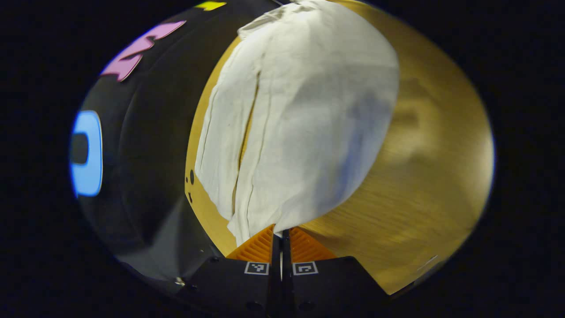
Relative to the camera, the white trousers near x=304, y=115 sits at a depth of 0.119 m.
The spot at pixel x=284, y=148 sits 0.135 m from the camera.
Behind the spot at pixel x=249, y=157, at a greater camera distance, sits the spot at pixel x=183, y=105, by 0.173 m.
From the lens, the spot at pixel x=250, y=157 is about 0.177 m away.
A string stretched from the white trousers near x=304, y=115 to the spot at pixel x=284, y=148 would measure 0.041 m.
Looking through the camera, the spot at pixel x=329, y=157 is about 0.106 m away.
